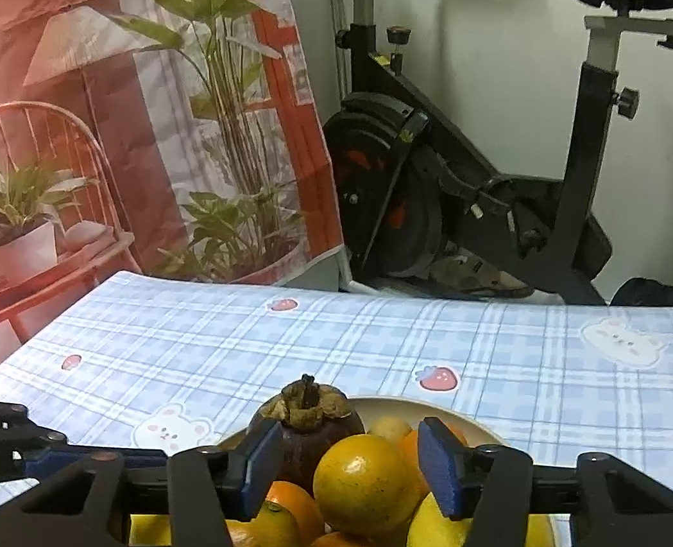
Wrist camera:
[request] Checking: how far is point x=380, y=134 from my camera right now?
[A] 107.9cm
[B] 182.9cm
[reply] [A] 107.9cm
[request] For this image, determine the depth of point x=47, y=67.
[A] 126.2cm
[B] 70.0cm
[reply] [B] 70.0cm
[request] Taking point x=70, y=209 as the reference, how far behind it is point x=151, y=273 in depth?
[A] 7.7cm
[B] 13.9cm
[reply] [B] 13.9cm
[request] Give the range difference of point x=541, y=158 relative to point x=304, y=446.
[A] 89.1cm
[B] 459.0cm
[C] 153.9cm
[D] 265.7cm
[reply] [A] 89.1cm
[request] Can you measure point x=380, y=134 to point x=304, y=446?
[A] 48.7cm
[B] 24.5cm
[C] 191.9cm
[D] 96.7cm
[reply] [D] 96.7cm
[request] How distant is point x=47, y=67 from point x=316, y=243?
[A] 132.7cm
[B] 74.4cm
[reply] [B] 74.4cm
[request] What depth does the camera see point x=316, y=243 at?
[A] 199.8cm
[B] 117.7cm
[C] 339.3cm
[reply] [B] 117.7cm
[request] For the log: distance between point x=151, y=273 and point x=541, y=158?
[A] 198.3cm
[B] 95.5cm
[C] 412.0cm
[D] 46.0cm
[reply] [B] 95.5cm
